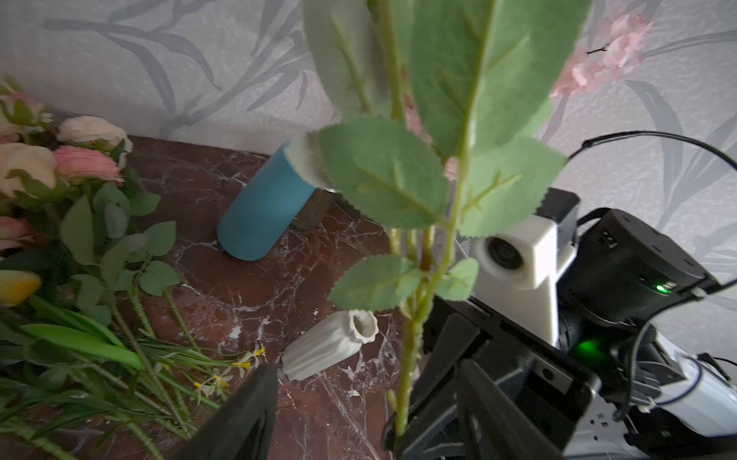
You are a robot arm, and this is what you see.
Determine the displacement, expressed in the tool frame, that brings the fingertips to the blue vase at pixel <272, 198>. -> Left by 0.140 metres, down by 0.048 metres and forward by 0.299 metres.
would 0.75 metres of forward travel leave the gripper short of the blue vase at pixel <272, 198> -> No.
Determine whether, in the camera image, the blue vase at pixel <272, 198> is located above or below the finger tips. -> Above.
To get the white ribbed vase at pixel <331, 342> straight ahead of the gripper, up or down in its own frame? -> Down.
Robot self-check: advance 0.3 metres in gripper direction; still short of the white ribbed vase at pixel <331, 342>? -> No.
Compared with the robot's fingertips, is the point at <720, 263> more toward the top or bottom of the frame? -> Top.
